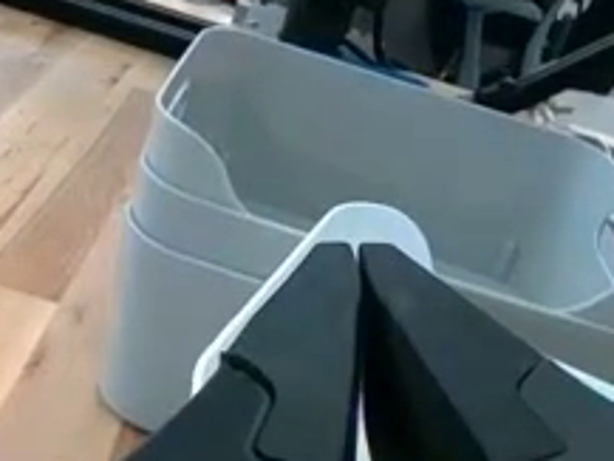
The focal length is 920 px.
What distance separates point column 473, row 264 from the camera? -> approx. 46.1 centimetres
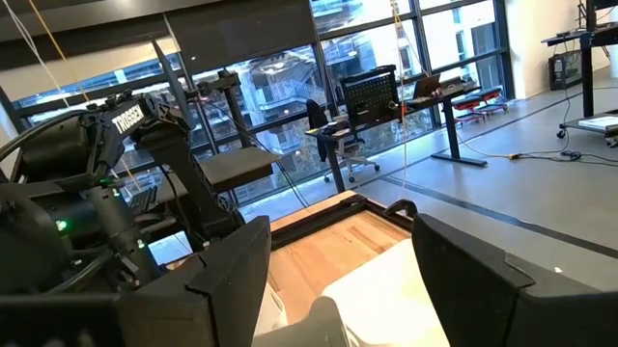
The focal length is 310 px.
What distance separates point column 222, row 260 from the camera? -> approx. 7.1 centimetres
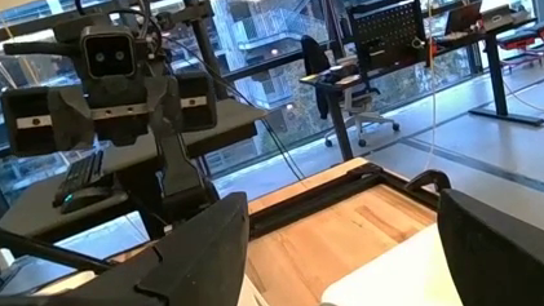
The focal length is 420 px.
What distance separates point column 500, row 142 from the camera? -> approx. 294.8 centimetres
